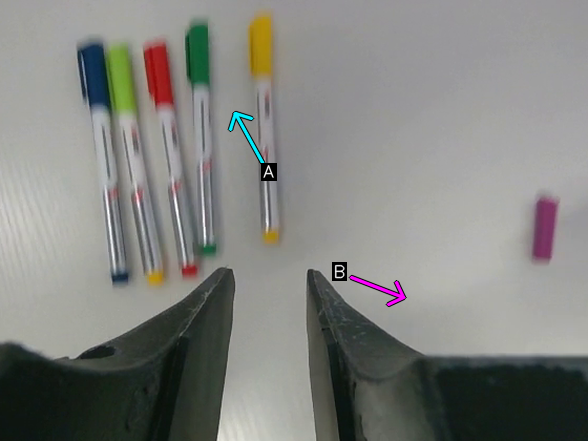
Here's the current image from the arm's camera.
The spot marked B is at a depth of 259 millimetres.
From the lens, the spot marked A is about 253 millimetres away.
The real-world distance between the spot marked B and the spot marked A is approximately 155 millimetres.
